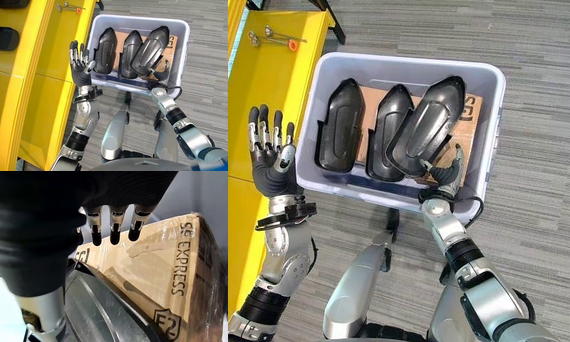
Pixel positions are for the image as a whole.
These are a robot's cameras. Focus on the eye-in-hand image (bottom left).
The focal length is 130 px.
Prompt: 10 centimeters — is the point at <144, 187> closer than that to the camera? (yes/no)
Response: Yes

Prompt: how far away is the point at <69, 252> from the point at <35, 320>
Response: 4.4 centimeters

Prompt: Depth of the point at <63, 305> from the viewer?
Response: 7.7 centimeters

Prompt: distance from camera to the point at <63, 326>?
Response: 8.2 centimeters

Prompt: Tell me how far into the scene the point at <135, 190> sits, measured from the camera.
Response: 7.5 centimeters

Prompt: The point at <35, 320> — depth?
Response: 6.7 centimeters

